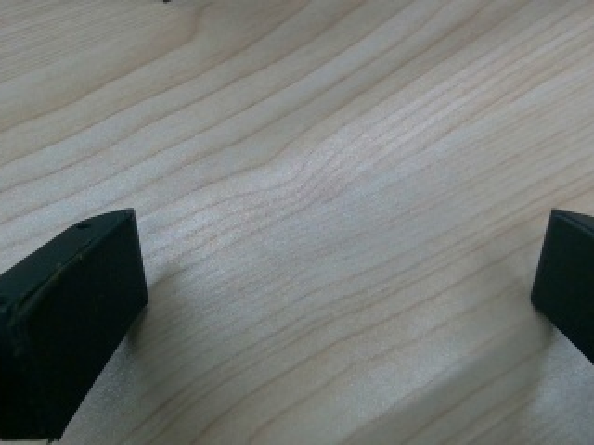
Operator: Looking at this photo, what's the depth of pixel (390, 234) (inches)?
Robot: 2.9
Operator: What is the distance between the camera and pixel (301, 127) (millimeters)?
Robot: 83
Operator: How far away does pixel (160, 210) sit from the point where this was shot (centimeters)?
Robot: 7.6
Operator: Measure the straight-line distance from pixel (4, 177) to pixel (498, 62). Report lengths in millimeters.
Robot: 106
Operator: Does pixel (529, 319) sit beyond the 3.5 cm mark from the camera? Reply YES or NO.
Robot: YES
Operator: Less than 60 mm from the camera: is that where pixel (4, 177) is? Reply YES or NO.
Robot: NO
